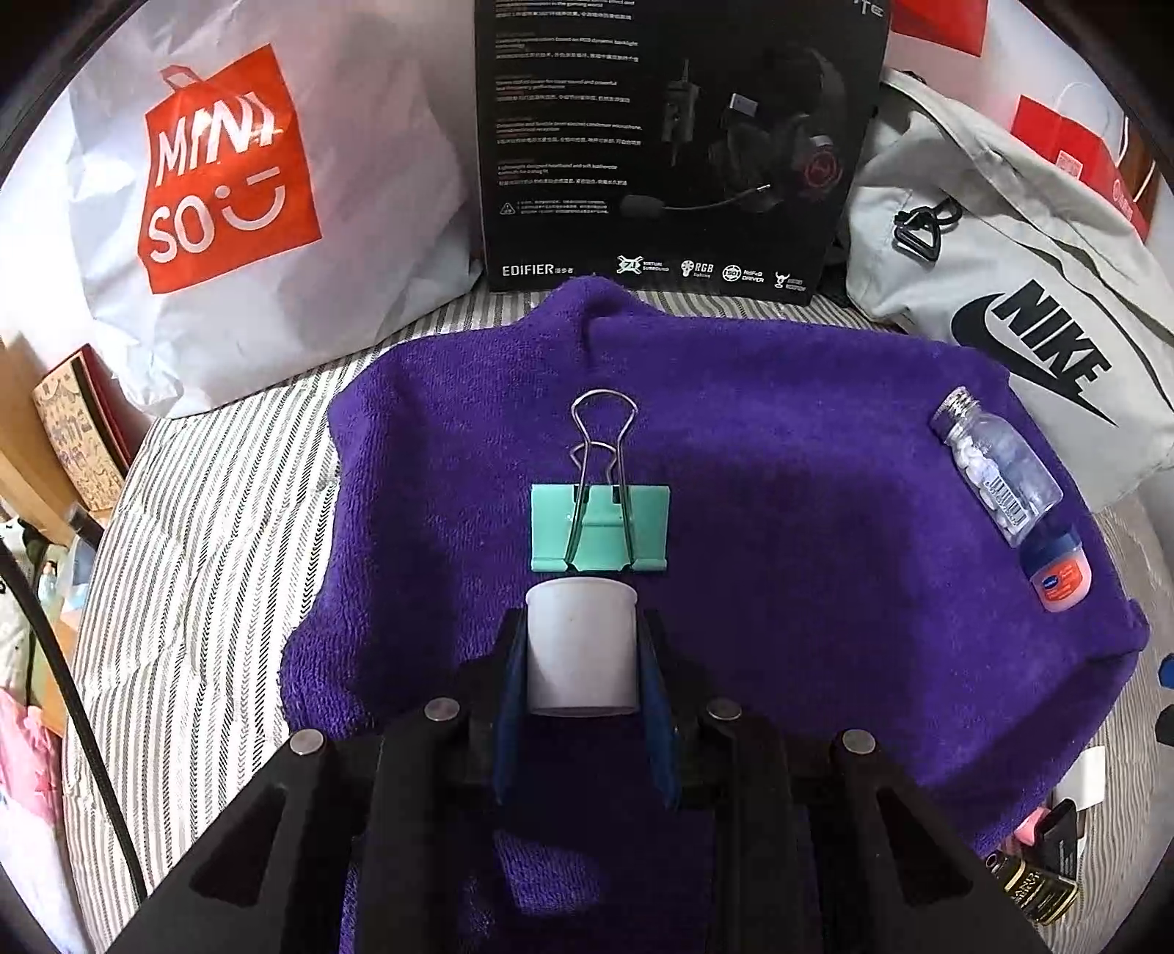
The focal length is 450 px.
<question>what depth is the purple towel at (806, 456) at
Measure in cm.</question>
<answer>Approx. 16.6 centimeters.</answer>
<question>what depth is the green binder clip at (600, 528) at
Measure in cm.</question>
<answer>Approx. 13.0 centimeters.</answer>
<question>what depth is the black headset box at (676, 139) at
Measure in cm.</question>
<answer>Approx. 16.1 centimeters.</answer>
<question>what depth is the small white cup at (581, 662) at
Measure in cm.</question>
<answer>Approx. 9.6 centimeters.</answer>
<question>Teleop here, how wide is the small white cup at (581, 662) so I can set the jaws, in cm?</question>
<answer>Approx. 2.5 centimeters.</answer>
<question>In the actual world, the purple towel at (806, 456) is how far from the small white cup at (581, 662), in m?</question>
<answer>Approx. 0.127 meters.</answer>
